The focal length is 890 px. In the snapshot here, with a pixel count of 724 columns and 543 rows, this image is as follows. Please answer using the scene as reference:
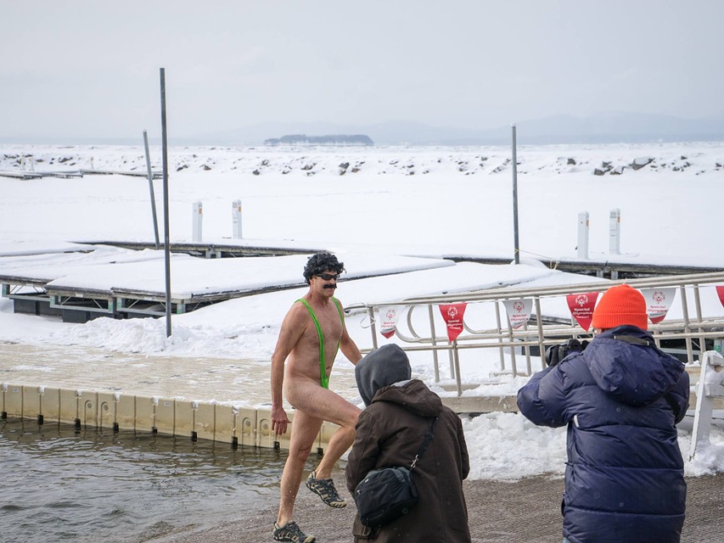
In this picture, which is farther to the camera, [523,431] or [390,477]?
[523,431]

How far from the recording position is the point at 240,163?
67.0 metres

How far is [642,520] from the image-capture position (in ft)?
11.5

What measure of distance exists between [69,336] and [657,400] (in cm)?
1193

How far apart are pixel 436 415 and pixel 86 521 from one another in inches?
173

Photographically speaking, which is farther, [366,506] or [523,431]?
[523,431]

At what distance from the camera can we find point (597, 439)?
3.57 meters

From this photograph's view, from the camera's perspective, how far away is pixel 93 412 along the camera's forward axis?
33.2ft

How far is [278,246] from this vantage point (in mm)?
23753

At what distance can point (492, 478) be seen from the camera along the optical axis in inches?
276

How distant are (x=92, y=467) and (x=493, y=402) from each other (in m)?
3.92

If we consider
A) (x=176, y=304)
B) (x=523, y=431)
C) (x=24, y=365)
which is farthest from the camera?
(x=176, y=304)

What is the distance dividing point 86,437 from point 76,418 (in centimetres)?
56

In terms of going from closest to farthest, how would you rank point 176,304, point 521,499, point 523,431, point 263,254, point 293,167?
1. point 521,499
2. point 523,431
3. point 176,304
4. point 263,254
5. point 293,167

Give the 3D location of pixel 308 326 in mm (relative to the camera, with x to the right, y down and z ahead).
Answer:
(-361, 369, 5985)

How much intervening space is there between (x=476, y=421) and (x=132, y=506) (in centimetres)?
311

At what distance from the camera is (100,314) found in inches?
641

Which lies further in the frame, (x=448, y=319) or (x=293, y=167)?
(x=293, y=167)

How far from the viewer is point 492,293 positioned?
27.5 feet

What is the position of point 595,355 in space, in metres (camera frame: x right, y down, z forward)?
(0.94, 0.34, 3.58)

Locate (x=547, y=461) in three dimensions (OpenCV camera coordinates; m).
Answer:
(1.51, 1.56, 7.24)

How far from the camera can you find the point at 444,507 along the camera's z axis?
12.0ft

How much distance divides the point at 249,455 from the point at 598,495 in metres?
5.79
